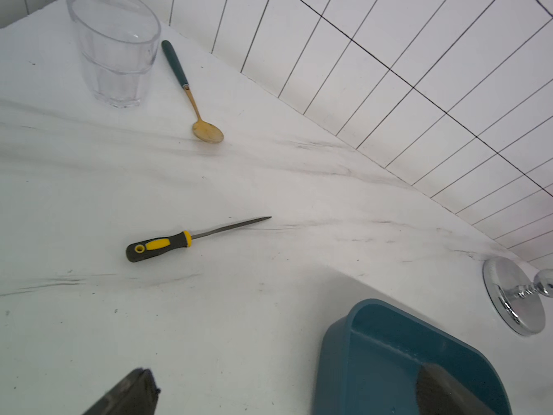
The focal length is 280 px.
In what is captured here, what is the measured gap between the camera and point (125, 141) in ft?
1.06

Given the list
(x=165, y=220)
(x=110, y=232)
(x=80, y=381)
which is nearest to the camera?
(x=80, y=381)

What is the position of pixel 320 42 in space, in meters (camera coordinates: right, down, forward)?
(0.070, -0.243, 0.454)

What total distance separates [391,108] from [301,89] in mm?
161

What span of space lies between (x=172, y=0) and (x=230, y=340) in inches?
18.76

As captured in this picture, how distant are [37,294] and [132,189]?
4.79 inches

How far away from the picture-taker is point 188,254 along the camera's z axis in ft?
0.97

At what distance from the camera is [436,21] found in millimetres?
400

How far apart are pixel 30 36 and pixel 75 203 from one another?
21.1 cm

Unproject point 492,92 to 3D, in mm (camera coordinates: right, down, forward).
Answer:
(340, -168, 449)

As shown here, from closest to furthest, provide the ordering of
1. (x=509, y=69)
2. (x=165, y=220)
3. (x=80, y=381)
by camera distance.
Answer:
(x=80, y=381)
(x=165, y=220)
(x=509, y=69)

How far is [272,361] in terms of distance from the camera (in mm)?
285

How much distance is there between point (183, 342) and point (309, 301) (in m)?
0.15

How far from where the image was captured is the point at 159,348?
24.3cm

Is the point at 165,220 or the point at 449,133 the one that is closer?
the point at 165,220

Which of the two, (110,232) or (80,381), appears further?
(110,232)

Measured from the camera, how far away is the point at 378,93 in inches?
19.18

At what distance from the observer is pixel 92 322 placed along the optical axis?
22.9 centimetres

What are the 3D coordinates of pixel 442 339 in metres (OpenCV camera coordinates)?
(0.203, 0.152, 0.335)

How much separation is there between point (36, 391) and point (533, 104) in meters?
0.70

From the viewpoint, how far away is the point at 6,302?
21.0cm

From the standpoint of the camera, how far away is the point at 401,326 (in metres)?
0.33

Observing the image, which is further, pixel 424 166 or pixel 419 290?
pixel 424 166
